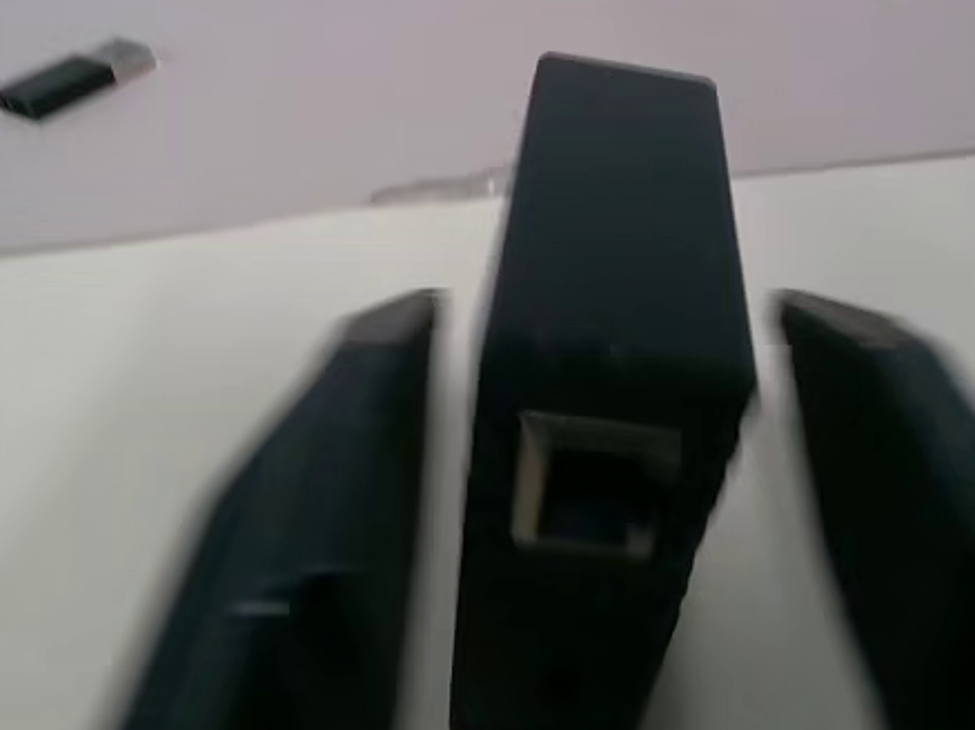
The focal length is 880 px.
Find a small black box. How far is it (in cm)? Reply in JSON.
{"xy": [615, 363], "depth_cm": 6.5}
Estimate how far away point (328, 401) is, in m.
0.080
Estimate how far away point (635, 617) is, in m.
0.075
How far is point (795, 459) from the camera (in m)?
0.102
